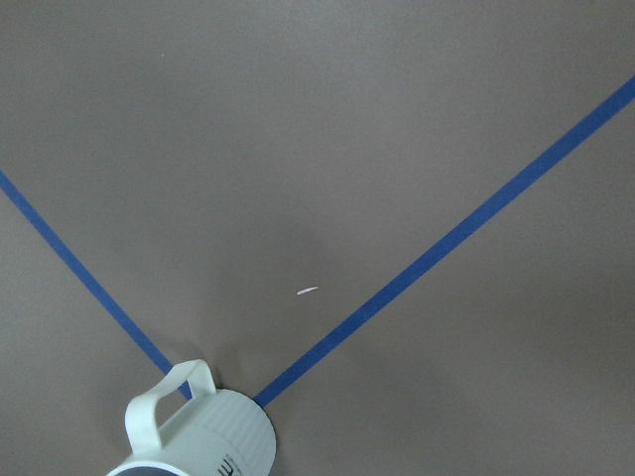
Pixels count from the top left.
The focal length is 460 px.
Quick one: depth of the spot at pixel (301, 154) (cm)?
roughly 29.9 cm
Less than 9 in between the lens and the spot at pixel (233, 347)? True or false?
false
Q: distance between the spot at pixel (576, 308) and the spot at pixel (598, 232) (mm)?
roughly 48 mm
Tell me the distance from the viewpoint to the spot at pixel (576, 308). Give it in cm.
roughly 27.7 cm
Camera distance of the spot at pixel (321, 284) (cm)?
roughly 30.7 cm
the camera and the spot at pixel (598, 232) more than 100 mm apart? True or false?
true
